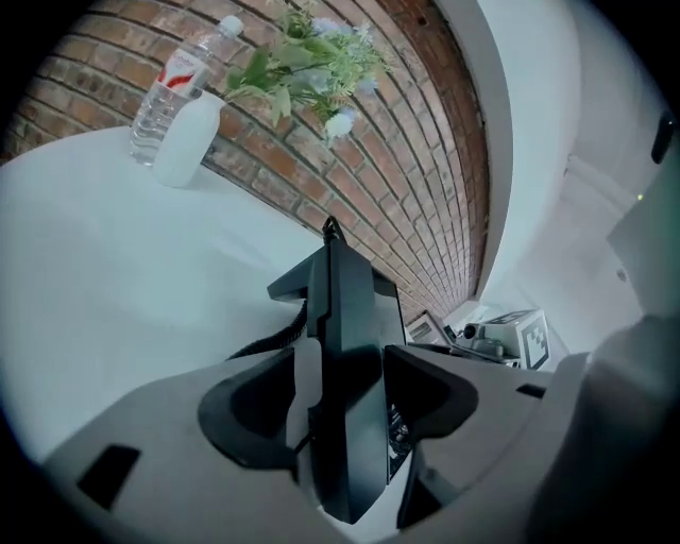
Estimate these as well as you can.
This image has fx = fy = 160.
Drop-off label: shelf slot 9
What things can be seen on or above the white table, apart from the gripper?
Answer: Bottle, white vase, flowers, black corded device
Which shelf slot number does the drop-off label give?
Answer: Slot 9
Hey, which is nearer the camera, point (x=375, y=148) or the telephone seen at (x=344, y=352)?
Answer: The telephone seen at (x=344, y=352) is closer to the camera.
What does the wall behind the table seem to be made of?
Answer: It seems to be made of bricks.
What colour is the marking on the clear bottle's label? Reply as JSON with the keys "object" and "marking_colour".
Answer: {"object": "clear bottle", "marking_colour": "red"}
